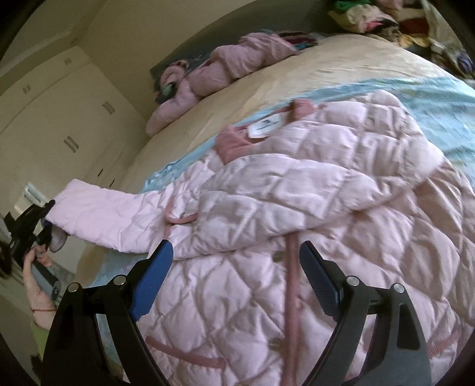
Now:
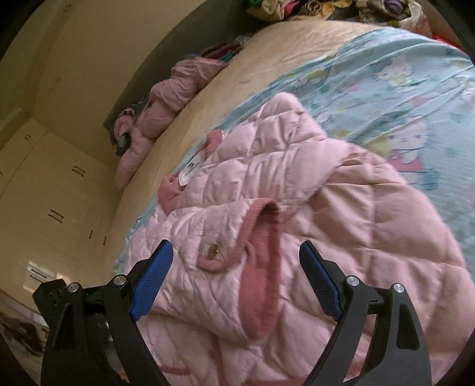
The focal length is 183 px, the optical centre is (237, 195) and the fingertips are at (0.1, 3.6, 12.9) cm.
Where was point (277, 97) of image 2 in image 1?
[383, 92]
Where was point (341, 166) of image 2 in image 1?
[441, 167]
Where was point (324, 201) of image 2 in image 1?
[430, 190]
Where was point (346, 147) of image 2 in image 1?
[442, 155]
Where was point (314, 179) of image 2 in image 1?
[428, 168]
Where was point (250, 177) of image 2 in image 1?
[364, 148]
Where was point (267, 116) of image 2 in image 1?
[376, 103]
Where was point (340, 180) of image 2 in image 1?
[441, 178]
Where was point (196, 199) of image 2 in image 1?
[289, 147]
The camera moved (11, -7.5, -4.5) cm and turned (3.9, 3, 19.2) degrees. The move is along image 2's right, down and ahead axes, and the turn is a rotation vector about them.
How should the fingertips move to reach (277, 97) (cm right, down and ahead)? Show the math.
Match in image 1: (383, 92)
Lens distortion: too large to triangulate
Depth by eye ≈ 27.2 cm
Right of the camera ≈ 6.9 cm
Down from the camera ≈ -16.6 cm
Offset = (right, down, depth) - fingertips = (6.9, -16.6, 27.2) - (0.1, 3.6, 12.9) = (6.8, -20.2, 14.3) cm
Would the fingertips close on that exact spot? no
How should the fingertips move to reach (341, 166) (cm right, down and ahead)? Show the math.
Match in image 1: (441, 167)
Lens distortion: too large to triangulate
Depth by eye ≈ 17.6 cm
Right of the camera ≈ 11.5 cm
Down from the camera ≈ -3.2 cm
Offset = (right, down, depth) - fingertips = (11.5, -3.2, 17.6) - (0.1, 3.6, 12.9) = (11.4, -6.8, 4.7) cm
Would the fingertips close on that exact spot? no
